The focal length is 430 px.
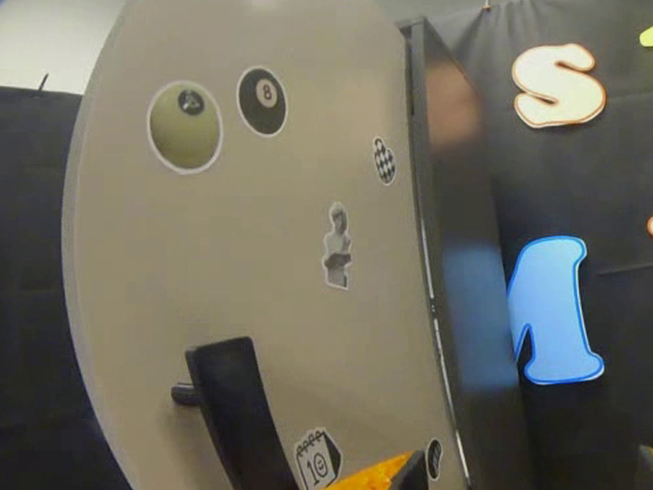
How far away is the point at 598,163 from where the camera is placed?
673mm

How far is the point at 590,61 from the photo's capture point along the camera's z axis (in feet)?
2.312

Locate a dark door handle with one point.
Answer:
(236,429)

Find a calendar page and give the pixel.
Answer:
(317, 460)

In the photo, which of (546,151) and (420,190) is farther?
(546,151)

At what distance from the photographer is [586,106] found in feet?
2.297

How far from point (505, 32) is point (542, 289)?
68.0cm

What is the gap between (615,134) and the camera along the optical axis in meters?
0.658

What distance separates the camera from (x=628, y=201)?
63.0 cm

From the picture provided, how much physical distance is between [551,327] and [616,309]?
0.128m

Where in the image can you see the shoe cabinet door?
[261, 243]

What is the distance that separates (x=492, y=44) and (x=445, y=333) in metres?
0.778

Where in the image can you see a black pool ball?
(261,101)

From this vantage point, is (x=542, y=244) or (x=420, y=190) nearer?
(x=420, y=190)

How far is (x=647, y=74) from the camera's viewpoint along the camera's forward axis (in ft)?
2.057

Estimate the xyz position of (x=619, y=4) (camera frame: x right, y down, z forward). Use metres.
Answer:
(0.546, -0.656, 0.675)

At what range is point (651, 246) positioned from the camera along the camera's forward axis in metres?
0.594

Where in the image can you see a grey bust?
(337, 248)

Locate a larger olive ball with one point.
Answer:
(184, 126)

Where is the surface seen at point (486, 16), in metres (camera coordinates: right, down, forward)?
(0.305, -0.646, 0.878)

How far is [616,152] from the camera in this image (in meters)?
0.653

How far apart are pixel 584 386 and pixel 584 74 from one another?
2.368 ft
